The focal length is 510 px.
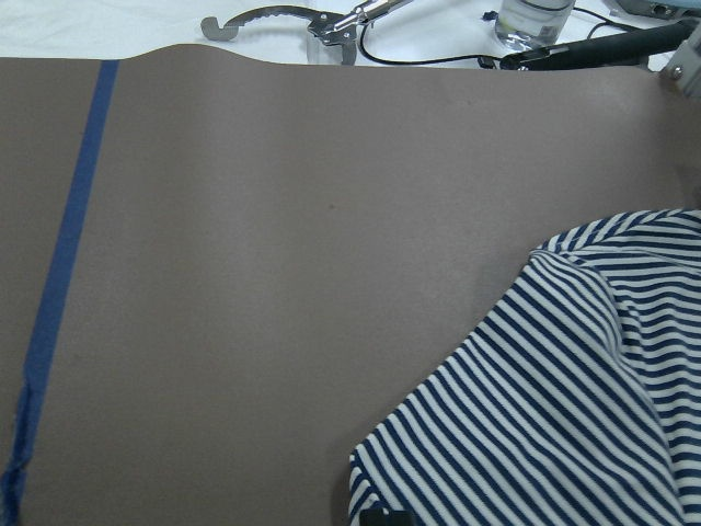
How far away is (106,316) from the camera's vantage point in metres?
0.212

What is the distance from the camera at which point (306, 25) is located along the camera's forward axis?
1.726 feet

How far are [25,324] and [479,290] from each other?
197mm

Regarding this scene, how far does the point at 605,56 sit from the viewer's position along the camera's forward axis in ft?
1.513

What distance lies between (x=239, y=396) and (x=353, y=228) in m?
0.099

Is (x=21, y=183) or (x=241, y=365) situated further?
(x=21, y=183)

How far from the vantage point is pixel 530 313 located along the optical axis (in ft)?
0.748

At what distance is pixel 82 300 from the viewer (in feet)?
0.705

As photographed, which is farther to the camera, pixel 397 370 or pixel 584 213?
pixel 584 213

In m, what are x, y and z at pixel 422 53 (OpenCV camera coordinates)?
(0.074, -0.222, 0.532)

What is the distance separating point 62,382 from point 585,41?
481mm

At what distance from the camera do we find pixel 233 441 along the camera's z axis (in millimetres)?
191

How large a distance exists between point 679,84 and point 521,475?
300 millimetres

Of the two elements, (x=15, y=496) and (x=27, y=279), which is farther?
(x=27, y=279)

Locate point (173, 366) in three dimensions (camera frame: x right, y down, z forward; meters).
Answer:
(-0.071, 0.040, 0.203)

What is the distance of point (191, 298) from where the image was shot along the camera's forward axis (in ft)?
0.727

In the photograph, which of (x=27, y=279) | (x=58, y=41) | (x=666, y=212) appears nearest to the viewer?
(x=27, y=279)

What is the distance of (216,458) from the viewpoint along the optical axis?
0.186 metres

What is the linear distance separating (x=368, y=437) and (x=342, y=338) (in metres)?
0.043

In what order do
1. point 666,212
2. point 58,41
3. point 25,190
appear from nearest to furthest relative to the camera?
point 25,190 < point 666,212 < point 58,41

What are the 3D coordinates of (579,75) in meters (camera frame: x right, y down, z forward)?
(0.157, -0.131, 0.350)

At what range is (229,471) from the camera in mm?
185
